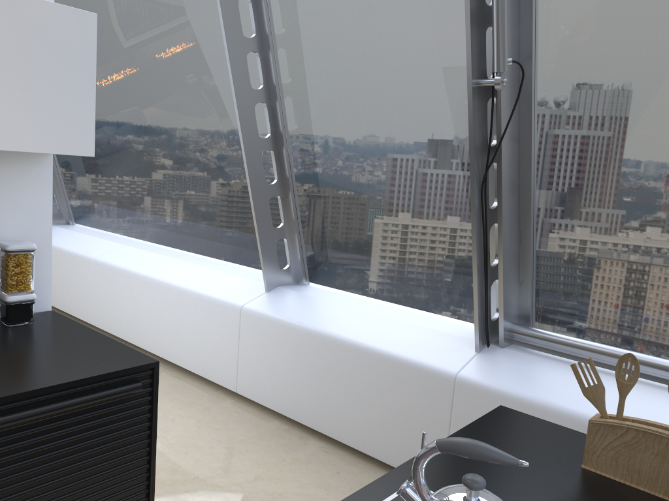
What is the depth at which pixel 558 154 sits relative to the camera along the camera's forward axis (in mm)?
2582

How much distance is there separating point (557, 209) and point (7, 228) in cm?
236

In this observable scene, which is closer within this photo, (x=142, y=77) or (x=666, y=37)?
(x=666, y=37)

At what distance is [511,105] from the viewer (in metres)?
2.53

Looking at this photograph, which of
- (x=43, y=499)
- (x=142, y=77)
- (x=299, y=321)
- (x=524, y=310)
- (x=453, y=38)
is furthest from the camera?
(x=142, y=77)

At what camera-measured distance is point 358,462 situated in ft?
10.2

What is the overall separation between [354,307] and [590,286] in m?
1.34

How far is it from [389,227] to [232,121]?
1.39 m

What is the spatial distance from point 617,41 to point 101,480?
2471 millimetres

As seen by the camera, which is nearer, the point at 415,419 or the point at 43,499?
the point at 43,499

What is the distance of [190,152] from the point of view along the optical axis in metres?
4.40

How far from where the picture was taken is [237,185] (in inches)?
164

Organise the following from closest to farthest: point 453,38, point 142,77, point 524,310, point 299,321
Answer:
point 453,38, point 524,310, point 299,321, point 142,77

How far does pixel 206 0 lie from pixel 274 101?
0.83 metres

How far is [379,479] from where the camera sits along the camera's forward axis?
4.30 ft

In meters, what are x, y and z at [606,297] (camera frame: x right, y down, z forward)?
(1.25, 0.21, 2.65)

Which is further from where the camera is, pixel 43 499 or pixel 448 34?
pixel 448 34

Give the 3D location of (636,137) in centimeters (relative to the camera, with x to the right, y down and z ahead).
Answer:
(122, -46, 235)

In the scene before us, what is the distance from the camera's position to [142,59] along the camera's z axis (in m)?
4.40

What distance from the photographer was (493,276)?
2.85 metres

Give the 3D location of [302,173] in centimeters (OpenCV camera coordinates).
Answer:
(-21, -49, 369)

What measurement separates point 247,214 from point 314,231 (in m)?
0.66

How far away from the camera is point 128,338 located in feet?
15.2
